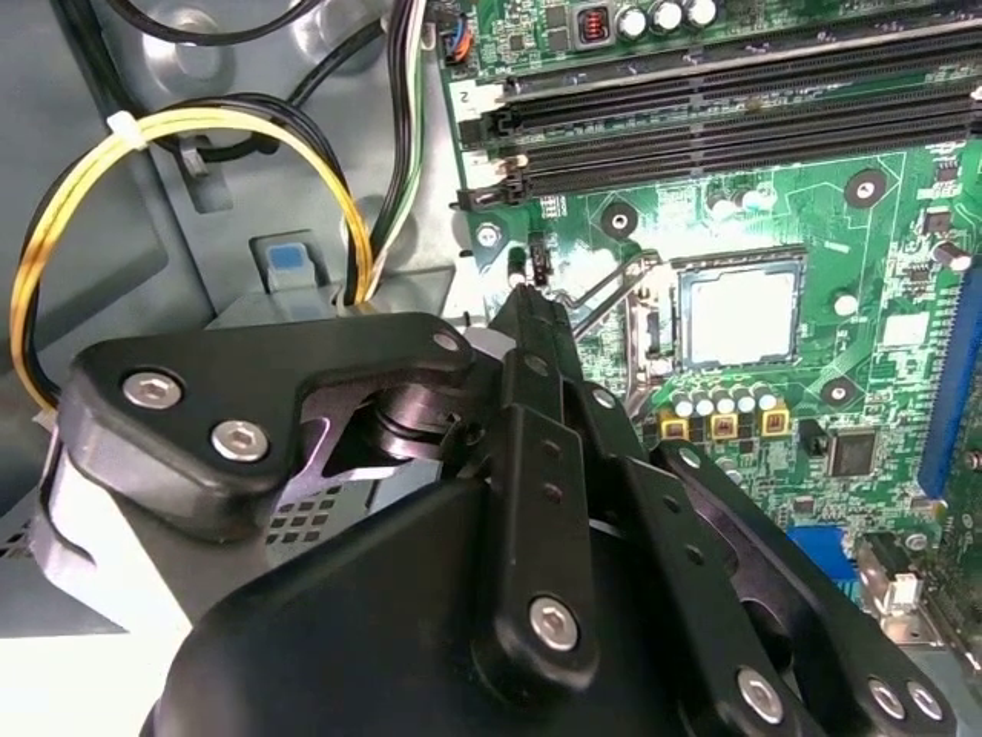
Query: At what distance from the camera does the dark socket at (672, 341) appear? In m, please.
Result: 0.217
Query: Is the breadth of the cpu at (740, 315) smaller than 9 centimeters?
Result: Yes
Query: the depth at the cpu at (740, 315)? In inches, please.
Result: 8.1
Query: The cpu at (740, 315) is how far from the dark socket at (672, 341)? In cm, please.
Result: 2.4
